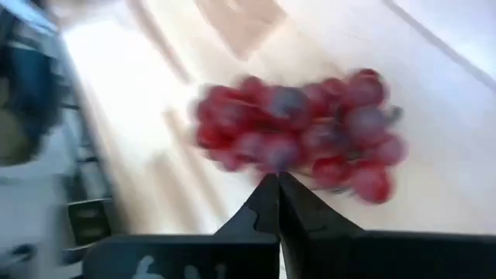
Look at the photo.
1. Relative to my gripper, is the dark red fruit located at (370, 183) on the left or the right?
right
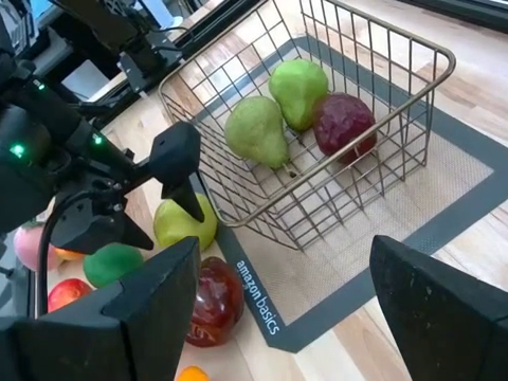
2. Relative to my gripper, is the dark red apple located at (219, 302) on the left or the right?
left
